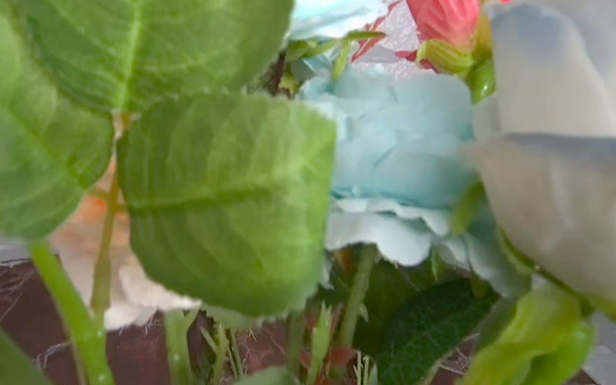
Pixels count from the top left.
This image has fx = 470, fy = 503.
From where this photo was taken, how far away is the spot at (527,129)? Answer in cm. 8.9
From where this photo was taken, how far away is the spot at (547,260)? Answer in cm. 10.0
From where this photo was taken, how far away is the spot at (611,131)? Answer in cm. 8.0
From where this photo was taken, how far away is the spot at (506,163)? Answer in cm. 9.2
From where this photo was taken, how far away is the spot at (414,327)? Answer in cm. 14.6
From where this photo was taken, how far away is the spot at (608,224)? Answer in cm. 8.5
